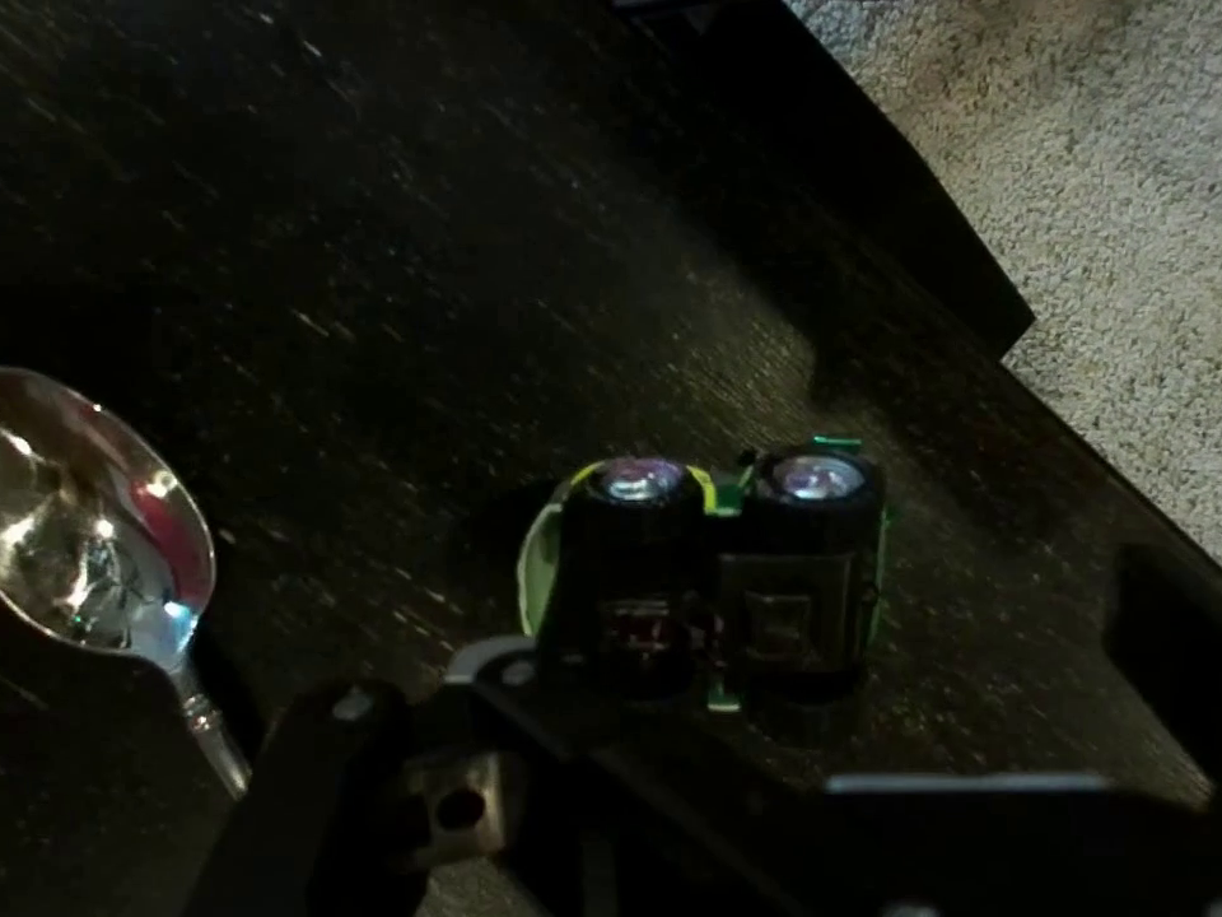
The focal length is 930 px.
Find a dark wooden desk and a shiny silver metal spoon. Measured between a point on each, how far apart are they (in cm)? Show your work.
Dark wooden desk: at (313, 256), depth ≈ 22.4 cm
Shiny silver metal spoon: at (73, 511), depth ≈ 19.7 cm
Gap across the image ≈ 7.2 cm
Depth gap = 22.4 - 19.7 = 2.7 cm
Straight-line distance = √(gap across the image² + depth gap²) = √(7.2² + 2.7²) = 7.7 cm
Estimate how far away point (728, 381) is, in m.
0.248
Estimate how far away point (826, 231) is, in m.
0.254
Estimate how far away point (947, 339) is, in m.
0.262
